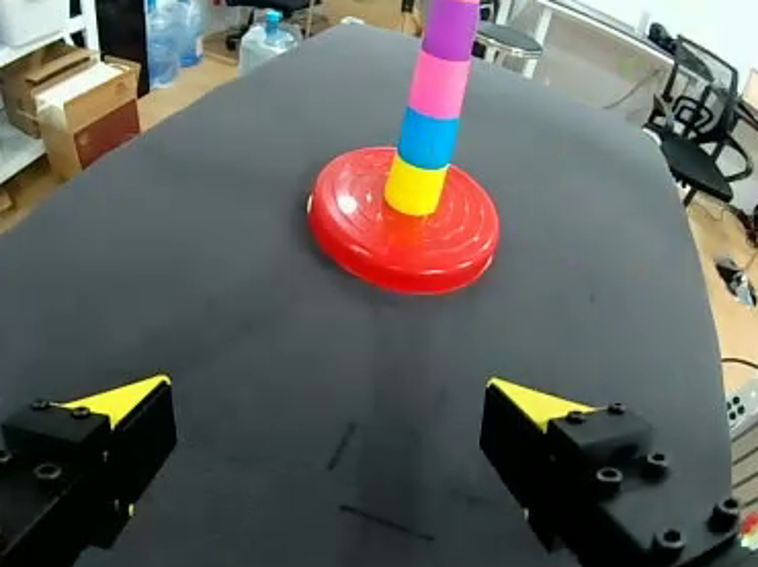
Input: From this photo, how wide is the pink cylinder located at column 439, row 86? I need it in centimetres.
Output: 3.9
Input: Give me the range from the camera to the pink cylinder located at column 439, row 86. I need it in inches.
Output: 11.6
